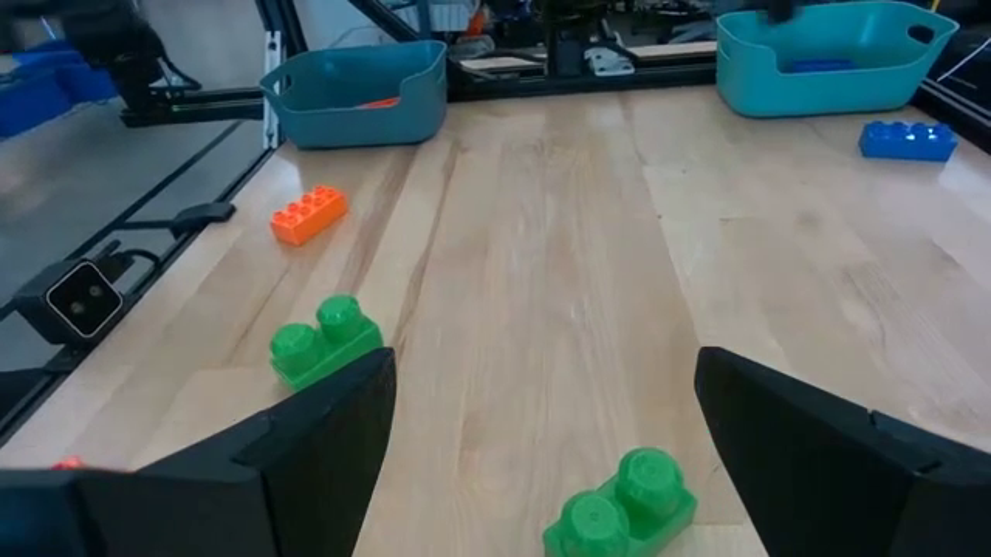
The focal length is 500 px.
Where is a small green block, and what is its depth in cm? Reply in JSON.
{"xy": [312, 350], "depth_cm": 28.7}
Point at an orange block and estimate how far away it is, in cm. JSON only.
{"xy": [312, 214], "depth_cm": 42.5}
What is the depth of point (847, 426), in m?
0.068
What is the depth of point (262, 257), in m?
0.414
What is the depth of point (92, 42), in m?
0.596
